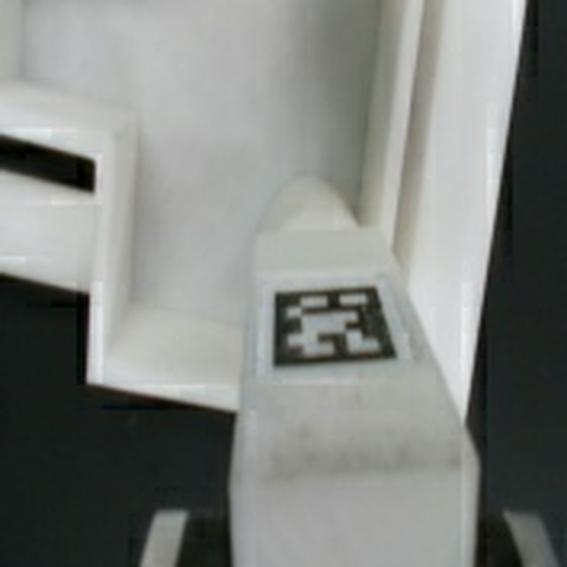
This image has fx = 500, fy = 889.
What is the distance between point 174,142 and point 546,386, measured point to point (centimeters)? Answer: 13 centimetres
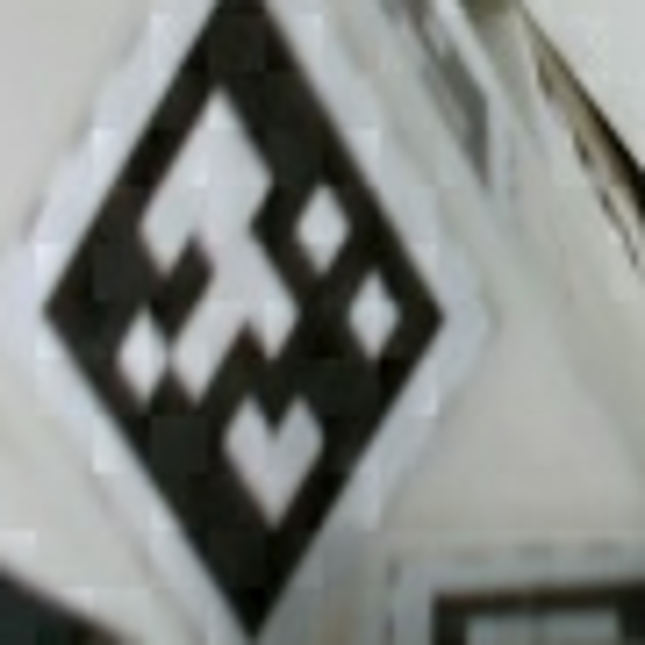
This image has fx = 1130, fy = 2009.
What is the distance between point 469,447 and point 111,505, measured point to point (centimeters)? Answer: 3 centimetres
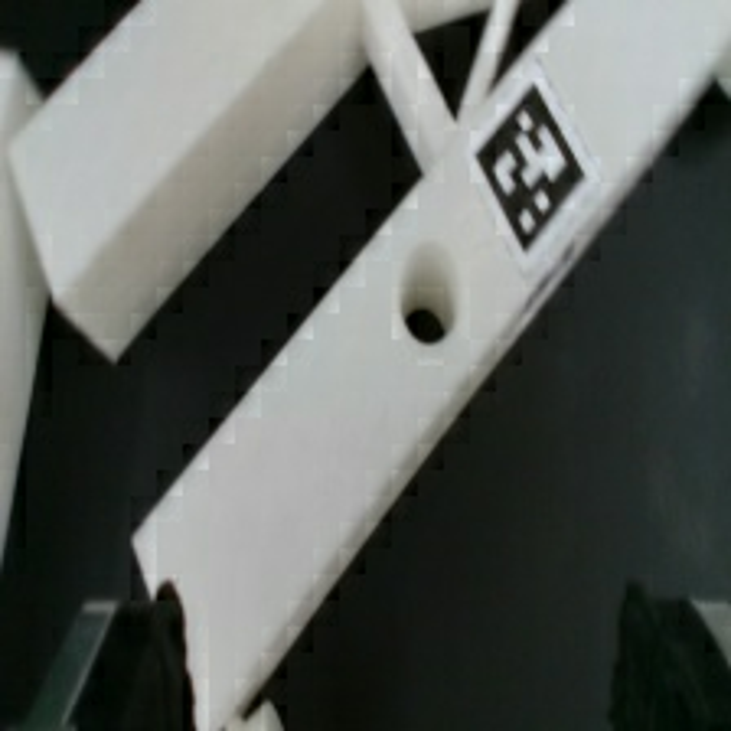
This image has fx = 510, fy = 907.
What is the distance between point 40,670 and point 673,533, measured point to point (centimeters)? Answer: 18 centimetres
